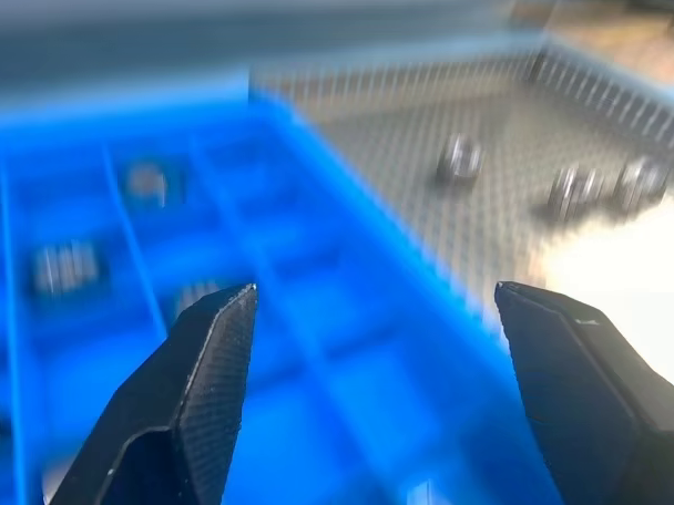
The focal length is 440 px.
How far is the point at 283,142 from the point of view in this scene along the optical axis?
0.26m

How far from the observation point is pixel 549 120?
42.6 centimetres

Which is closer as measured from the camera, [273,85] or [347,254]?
[347,254]

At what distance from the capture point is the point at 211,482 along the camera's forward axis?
0.07m

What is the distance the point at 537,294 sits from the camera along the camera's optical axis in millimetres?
92

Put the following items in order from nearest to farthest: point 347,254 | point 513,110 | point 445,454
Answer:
1. point 445,454
2. point 347,254
3. point 513,110

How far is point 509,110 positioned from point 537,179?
0.12m

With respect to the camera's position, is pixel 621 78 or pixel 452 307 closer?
pixel 452 307

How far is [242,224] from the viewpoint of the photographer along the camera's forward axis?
245 mm

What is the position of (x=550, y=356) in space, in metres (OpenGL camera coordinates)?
(0.040, -0.019, -0.080)

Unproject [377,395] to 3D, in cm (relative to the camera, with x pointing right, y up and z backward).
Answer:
(1.6, -5.8, -17.4)

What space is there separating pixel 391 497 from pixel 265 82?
326 millimetres

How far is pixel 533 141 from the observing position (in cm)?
39.0

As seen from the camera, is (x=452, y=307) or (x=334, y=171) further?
(x=334, y=171)

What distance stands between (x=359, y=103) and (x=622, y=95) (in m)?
0.29

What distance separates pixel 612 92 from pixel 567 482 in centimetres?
52.1

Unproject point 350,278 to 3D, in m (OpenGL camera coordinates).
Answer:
(0.007, -0.013, -0.222)

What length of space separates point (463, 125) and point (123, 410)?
1.274 ft

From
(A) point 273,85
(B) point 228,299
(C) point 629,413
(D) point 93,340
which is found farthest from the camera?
(A) point 273,85

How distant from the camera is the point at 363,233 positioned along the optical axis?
0.21 metres

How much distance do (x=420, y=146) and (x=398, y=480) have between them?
272 millimetres

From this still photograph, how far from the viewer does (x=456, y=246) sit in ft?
0.90

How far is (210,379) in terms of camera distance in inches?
2.80
